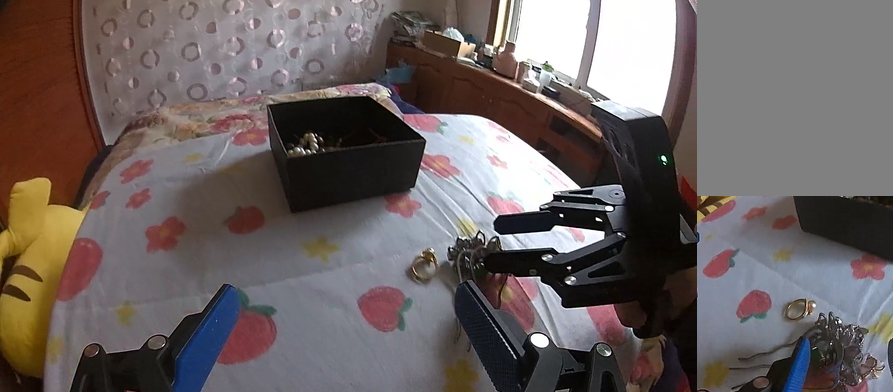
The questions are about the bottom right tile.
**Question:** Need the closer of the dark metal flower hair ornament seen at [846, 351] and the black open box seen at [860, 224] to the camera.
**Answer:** dark metal flower hair ornament

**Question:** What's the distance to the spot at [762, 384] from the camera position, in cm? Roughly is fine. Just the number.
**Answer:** 8

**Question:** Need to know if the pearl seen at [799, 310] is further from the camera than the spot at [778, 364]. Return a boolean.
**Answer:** True

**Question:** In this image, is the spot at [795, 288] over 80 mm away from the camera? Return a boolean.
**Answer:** True

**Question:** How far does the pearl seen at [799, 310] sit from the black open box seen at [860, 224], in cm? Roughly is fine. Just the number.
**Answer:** 9

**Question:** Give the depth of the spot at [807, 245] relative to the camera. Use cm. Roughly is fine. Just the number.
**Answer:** 23

